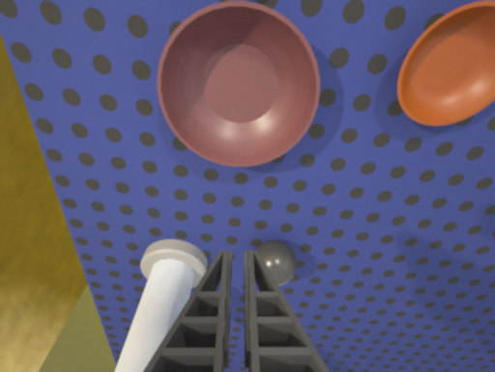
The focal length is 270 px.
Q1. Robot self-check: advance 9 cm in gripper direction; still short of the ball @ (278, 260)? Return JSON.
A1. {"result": true}

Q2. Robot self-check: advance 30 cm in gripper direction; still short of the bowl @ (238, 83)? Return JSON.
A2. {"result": false}

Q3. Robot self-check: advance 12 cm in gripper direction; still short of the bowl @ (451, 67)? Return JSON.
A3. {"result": true}

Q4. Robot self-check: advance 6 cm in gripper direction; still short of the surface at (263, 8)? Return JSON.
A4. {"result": true}

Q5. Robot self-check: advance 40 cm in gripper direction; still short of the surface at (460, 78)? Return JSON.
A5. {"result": false}

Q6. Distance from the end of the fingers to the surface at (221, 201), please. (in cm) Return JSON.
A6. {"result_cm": 22.8}

